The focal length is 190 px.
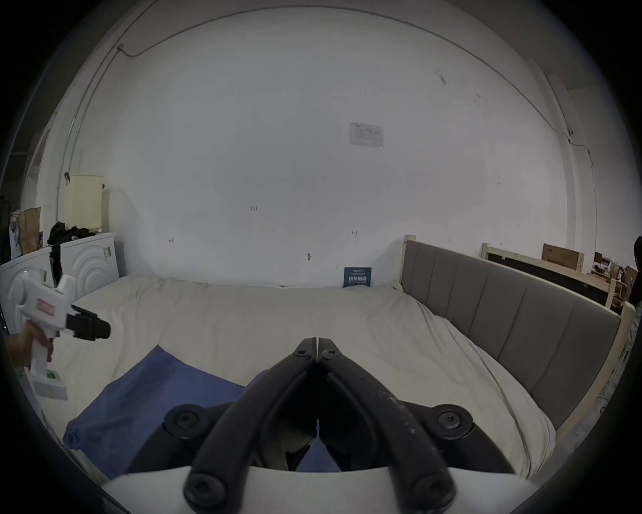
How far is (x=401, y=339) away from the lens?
1.897 ft

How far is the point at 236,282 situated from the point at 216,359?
751 millimetres

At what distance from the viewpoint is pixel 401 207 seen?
3.696 ft

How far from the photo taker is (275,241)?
111.5cm

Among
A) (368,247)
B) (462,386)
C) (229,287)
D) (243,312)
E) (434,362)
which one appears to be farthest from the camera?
(368,247)

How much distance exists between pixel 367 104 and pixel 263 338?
144.0 cm

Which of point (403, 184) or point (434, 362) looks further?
point (403, 184)

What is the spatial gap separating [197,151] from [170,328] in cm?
109.4

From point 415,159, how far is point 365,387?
1.375 meters

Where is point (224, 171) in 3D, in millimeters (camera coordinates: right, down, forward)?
(-606, -537, 1009)

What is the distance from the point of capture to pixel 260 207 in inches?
42.15

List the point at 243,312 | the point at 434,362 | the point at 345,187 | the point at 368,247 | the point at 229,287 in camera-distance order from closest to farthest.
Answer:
the point at 434,362 → the point at 243,312 → the point at 229,287 → the point at 345,187 → the point at 368,247

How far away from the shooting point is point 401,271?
1.106 m

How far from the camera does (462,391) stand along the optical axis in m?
0.310

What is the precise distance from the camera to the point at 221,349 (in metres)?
0.496

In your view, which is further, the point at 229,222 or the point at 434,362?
the point at 229,222

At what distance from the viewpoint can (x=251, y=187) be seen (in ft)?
3.424

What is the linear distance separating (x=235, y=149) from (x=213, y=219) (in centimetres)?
46.8

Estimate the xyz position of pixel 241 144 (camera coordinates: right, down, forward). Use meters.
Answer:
(-0.497, -0.703, 0.984)

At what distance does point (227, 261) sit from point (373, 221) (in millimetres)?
952

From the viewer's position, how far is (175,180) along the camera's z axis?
3.230 feet

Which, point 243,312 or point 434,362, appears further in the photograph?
point 243,312

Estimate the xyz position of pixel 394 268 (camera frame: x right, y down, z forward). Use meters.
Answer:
(0.487, 0.075, 1.197)
